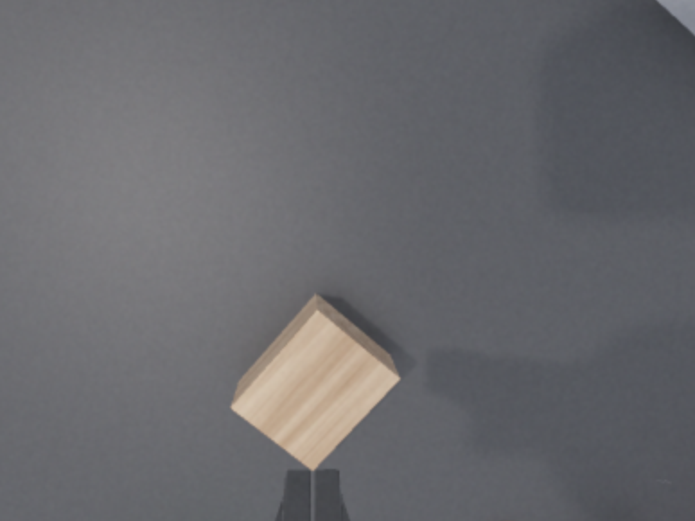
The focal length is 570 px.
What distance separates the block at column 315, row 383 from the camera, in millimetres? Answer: 210 mm
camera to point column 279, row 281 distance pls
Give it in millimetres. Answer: 229 mm
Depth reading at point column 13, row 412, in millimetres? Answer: 231 mm
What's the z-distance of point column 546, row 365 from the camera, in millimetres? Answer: 243 mm
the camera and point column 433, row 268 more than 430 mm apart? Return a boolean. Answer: false
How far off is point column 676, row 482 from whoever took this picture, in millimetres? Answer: 257 mm
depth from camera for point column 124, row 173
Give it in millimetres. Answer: 218 mm
